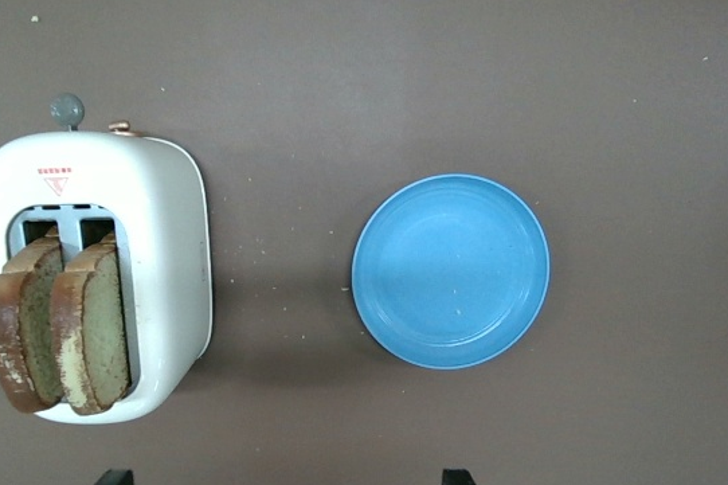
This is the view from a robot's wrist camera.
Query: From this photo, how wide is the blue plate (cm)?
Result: 19.8
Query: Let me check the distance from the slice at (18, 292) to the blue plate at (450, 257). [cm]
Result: 38.7
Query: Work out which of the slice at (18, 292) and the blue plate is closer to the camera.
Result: slice
